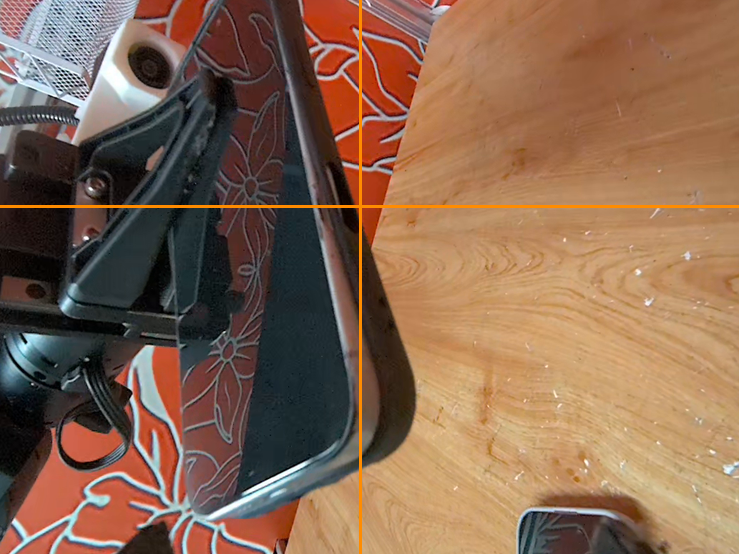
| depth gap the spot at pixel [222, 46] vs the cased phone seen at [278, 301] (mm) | 45 |
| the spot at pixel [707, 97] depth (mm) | 245 |
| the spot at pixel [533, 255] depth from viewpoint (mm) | 339 |
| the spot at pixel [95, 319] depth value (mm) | 175 |
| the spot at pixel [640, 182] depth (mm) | 269 |
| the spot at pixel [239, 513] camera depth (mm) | 113 |
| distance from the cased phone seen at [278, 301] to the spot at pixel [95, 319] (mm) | 98 |
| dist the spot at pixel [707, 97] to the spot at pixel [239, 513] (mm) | 282 |
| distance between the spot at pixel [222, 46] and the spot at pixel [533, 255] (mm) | 250 |
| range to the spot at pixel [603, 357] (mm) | 260 |
